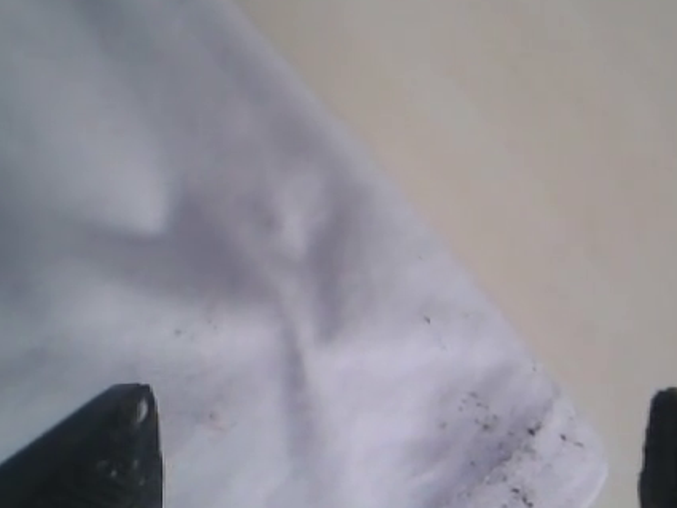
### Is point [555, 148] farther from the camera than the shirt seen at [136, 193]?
Yes

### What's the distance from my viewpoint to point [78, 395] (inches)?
6.0

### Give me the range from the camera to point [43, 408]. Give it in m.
0.149

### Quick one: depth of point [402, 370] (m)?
0.170

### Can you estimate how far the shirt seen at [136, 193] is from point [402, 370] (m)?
0.066

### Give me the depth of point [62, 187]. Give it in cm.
15.2

